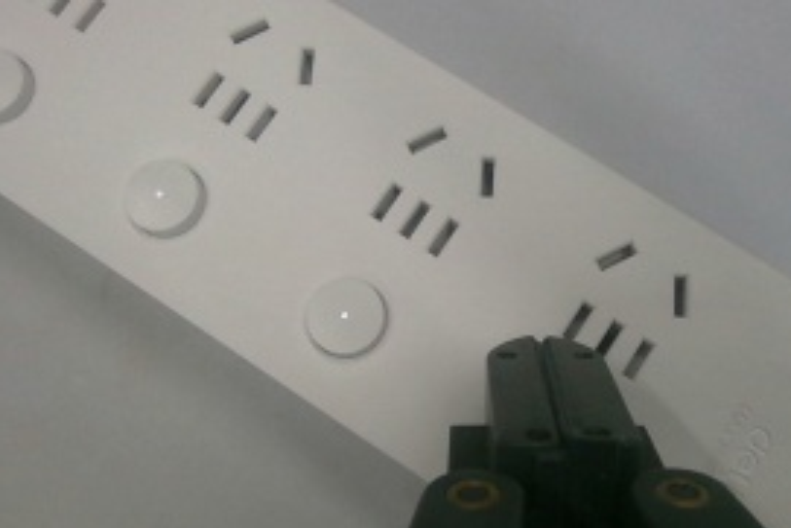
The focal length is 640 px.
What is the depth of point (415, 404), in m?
0.113
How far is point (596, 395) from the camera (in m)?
0.081
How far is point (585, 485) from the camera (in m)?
0.074
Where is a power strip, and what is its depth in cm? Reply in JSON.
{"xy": [351, 214], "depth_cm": 11.8}
